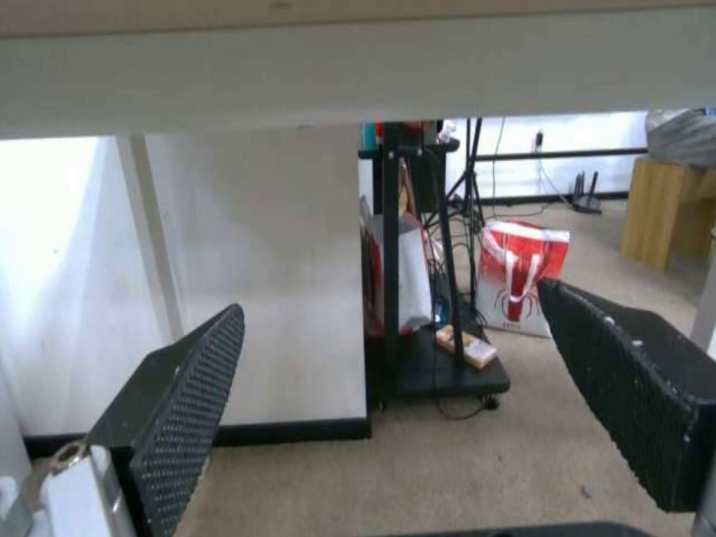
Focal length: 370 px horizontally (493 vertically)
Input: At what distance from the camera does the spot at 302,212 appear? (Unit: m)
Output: 0.823
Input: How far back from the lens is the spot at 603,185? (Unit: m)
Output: 2.881
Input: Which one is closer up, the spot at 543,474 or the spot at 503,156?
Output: spot at 543,474
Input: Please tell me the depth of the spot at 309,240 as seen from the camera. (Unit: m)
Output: 0.842
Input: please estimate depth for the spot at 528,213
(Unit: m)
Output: 2.732
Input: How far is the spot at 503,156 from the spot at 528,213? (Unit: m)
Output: 0.369
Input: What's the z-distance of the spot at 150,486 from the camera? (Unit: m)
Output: 0.076
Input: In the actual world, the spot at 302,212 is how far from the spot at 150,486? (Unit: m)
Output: 0.762
